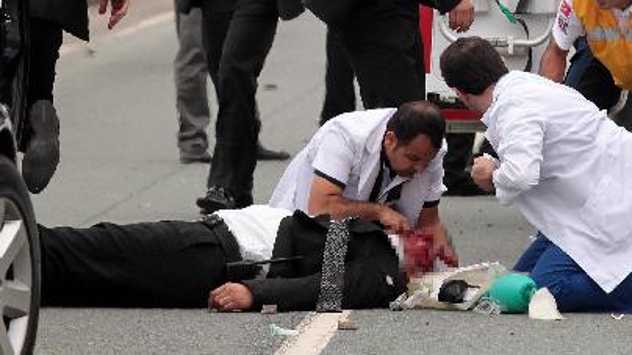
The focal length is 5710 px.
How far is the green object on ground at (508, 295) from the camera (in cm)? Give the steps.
Endpoints: (485, 293), (534, 293)
True span ≈ 15.4 cm
Apparent span = 534 − 485 = 49 px
Depth = focal length × true span / apparent span = 5710 × 15.4 / 49 = 1794.6 cm
